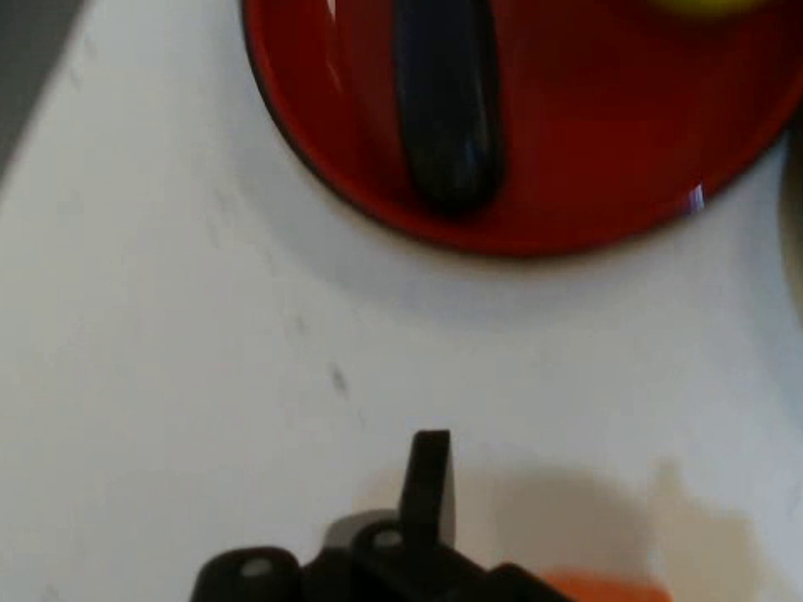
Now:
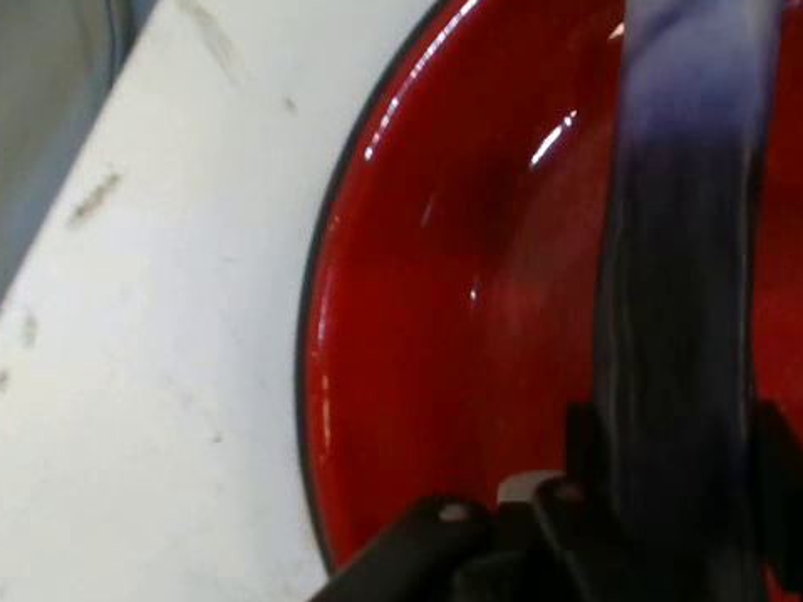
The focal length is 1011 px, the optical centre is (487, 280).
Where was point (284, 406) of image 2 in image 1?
[240, 63]
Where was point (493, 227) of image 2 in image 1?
out of view
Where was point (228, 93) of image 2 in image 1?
out of view
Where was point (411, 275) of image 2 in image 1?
out of view
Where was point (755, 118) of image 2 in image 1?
out of view
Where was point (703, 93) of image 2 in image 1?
out of view
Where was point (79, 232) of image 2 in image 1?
out of view
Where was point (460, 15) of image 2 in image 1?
out of view
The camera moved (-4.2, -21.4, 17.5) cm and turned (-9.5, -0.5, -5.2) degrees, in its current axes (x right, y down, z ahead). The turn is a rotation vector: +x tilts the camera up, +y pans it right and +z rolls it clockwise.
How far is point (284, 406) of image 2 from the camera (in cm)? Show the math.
Same point in image 1: (240, 63)
Lens distortion: small
Without the rotation = (240, 63) rotated by (9.5, 0.5, 5.2) degrees = (266, -142)
Parallax in y = -142 - 406 = -548 px
Pixels from centre = -142 - 280 = -422 px
Depth = (focal length * move down - pixels from centre * move ahead) / parallax = (1011 * (-21.4) - (-422) * 17.5) / (-548) = (-21635.4 - (-7385)) / (-548) = -14250.4 / (-548) = 26.0 cm
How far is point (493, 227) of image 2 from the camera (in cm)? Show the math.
Same point in image 1: out of view, so can't triangulate
Estimated depth ≈ 24.8 cm
